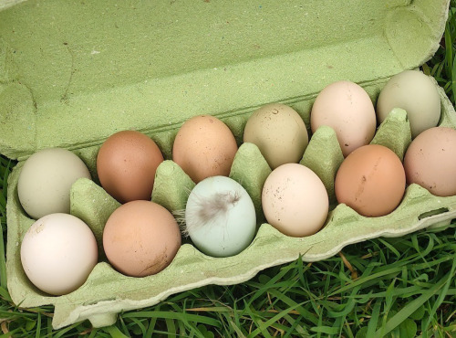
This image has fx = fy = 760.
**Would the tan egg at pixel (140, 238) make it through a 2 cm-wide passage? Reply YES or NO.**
NO

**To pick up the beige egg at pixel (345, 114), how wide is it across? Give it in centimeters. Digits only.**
4.3

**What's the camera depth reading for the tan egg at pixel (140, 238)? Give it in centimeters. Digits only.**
43.5

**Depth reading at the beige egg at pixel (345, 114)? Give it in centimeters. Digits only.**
48.2

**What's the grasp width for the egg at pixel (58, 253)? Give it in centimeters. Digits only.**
4.4

